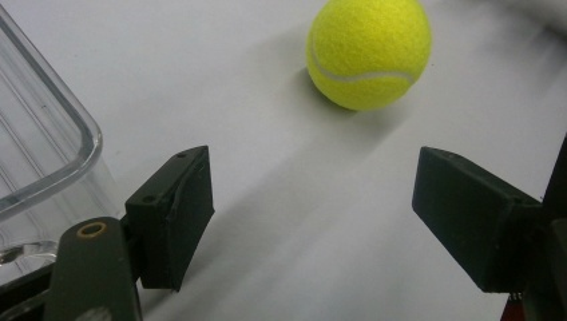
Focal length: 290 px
So how far away from us is the spot at (258, 285) in this picture?
1. 0.13 m
2. 0.19 m
1
What's the distance to the spot at (280, 238) from the camera position?
1. 0.25 m
2. 0.14 m
3. 0.04 m
4. 0.08 m
2
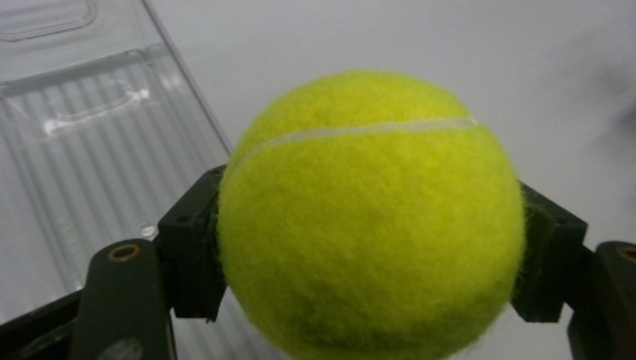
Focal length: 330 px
So how far away from us is the spot at (216, 53) in this picture?
1. 0.48 m
2. 0.25 m
3. 0.13 m
2
What's the distance to the spot at (384, 24) from the camera position?
1. 0.10 m
2. 0.18 m
3. 0.30 m
4. 0.52 m
3
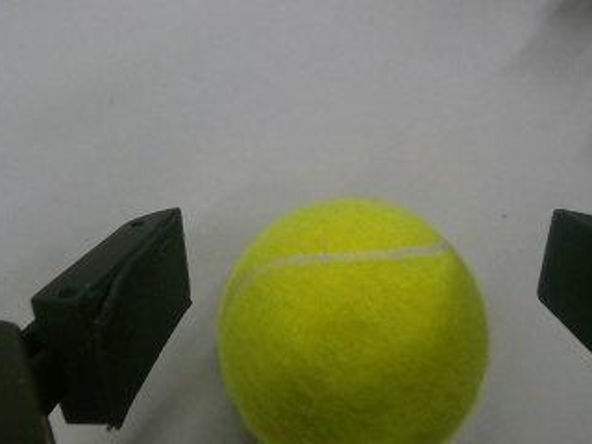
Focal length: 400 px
So how far away from us is the spot at (404, 217) in this picture?
1. 0.04 m
2. 0.08 m
2
What's the distance to the spot at (542, 245) from the camera position?
1. 0.76 m
2. 0.16 m
3. 0.35 m
4. 1.65 m
2
